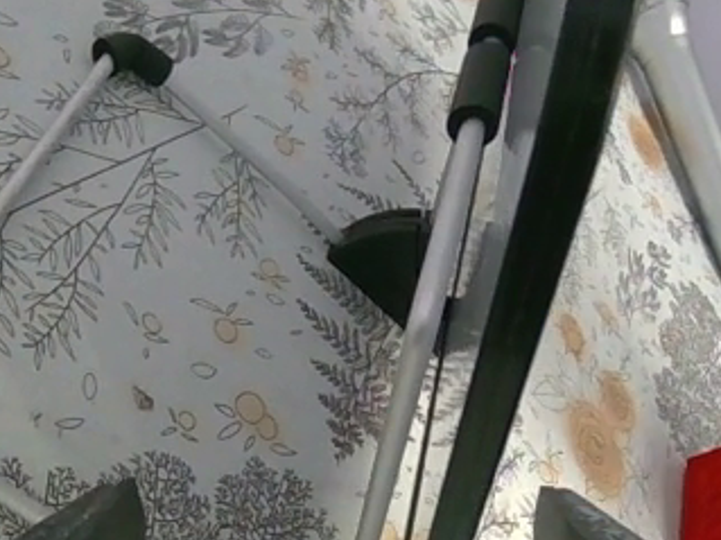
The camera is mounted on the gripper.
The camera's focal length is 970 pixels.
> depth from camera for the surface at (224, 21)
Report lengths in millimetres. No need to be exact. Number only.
354
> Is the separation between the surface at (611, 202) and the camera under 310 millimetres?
no
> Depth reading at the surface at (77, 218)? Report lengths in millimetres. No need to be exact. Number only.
262
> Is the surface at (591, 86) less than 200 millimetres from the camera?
yes
